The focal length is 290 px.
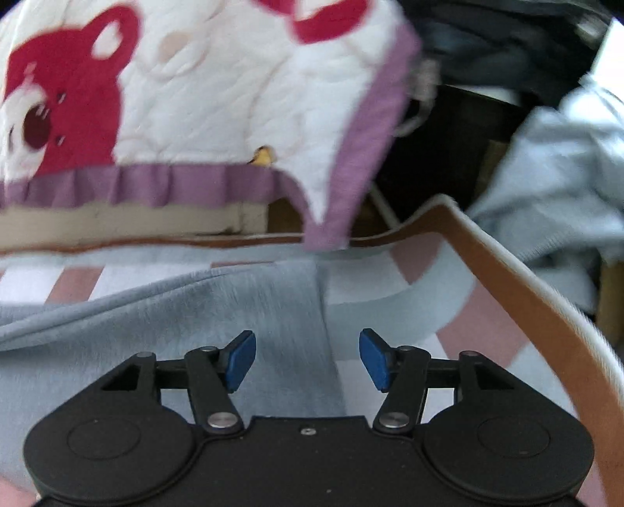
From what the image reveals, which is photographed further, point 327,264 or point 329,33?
point 327,264

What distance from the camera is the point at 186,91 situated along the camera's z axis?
0.713ft

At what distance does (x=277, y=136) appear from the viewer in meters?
0.256

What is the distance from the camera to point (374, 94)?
0.525 ft

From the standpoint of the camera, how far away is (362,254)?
12.62 inches

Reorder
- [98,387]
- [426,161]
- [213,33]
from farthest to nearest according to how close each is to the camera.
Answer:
[426,161] > [213,33] > [98,387]

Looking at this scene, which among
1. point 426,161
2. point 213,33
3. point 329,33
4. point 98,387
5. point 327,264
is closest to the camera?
point 98,387

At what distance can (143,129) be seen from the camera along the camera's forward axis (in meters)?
0.228

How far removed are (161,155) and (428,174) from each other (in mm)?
261

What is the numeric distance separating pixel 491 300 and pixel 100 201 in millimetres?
385

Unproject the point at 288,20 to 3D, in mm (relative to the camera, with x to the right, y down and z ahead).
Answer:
(-12, -192, 163)

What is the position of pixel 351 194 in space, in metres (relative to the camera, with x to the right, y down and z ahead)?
(0.033, -0.054, 0.198)

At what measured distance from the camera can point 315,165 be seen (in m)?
0.211

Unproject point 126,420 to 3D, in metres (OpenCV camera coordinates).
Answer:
(-0.041, 0.034, 0.052)

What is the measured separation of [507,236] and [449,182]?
0.093 m

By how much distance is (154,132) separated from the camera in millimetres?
233

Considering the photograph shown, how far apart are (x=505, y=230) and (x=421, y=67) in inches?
5.36

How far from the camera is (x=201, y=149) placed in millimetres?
256

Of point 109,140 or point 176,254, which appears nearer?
point 109,140

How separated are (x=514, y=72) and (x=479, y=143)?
71 mm

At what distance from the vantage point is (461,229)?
0.716 ft

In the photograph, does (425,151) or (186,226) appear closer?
(425,151)

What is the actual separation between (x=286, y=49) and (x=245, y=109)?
6.9cm
